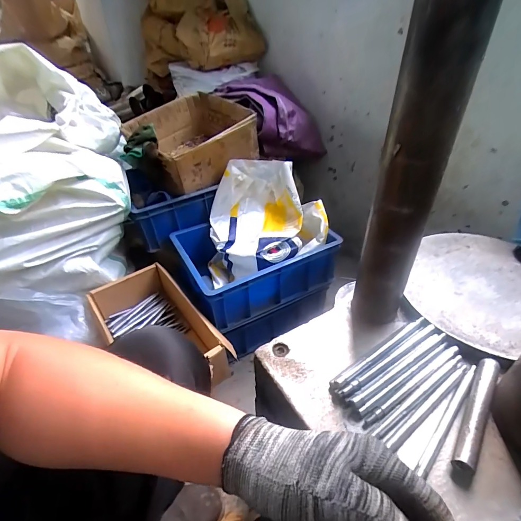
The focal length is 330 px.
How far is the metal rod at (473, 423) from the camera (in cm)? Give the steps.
Edge pixels: (490, 358), (462, 471)
Physical size ≈ 12.7 cm
Apparent size = √((490 - 462)² + (471 - 358)²) = 116 px
Depth = focal length × physical size / apparent size = 330 × 12.7 / 116 = 36.1 cm
